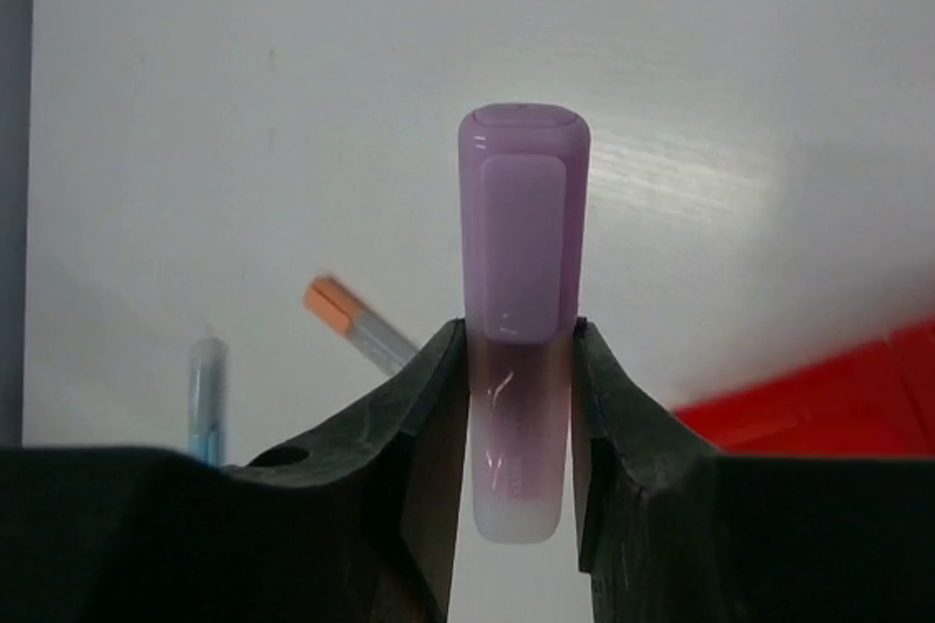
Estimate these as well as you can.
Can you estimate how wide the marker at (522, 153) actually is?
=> 2.1 cm
